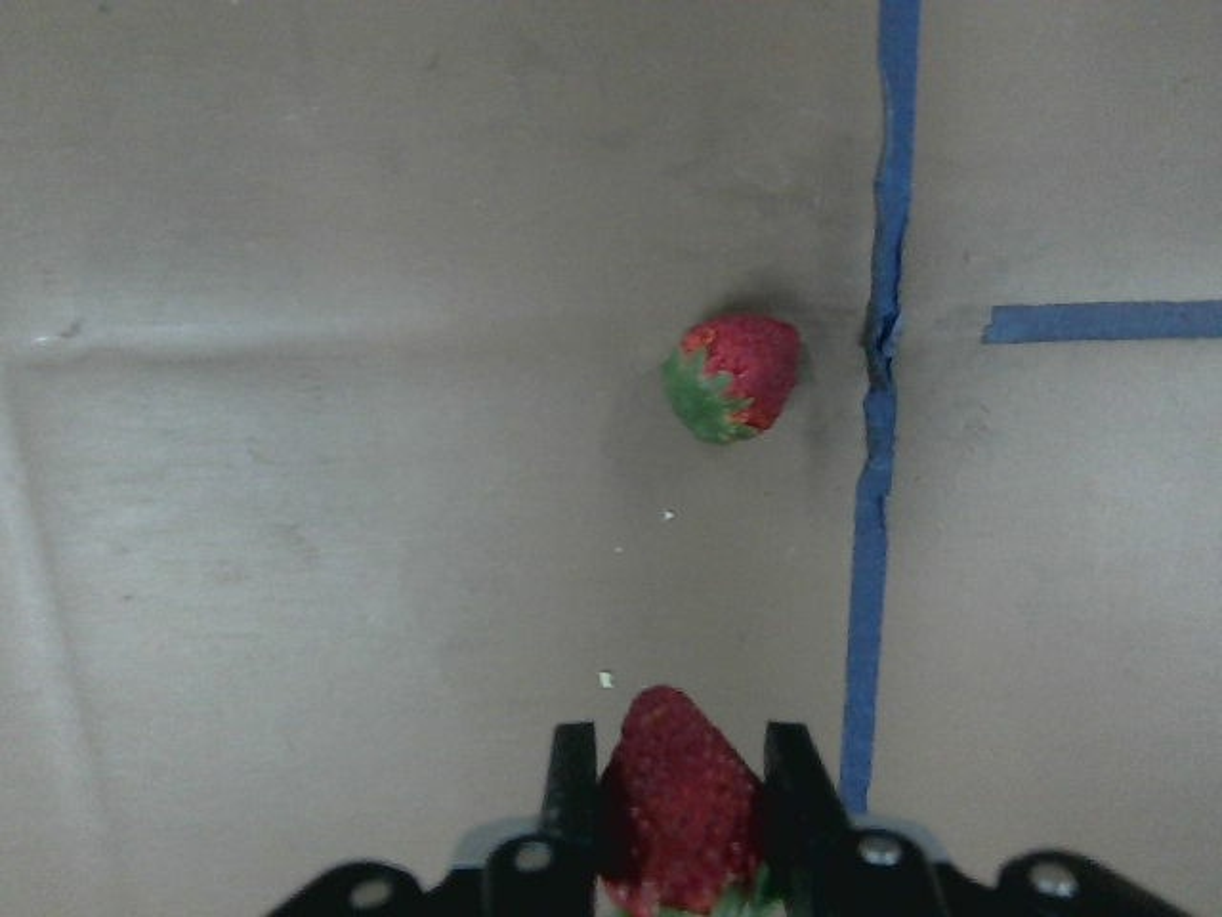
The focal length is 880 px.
Let me know whether the red strawberry seen at column 732, row 373 exceeds 1.5 cm in width. (yes/no) Yes.
Give the depth of the red strawberry seen at column 732, row 373 relative to the camera. Tell me briefly. About 20.9 cm.
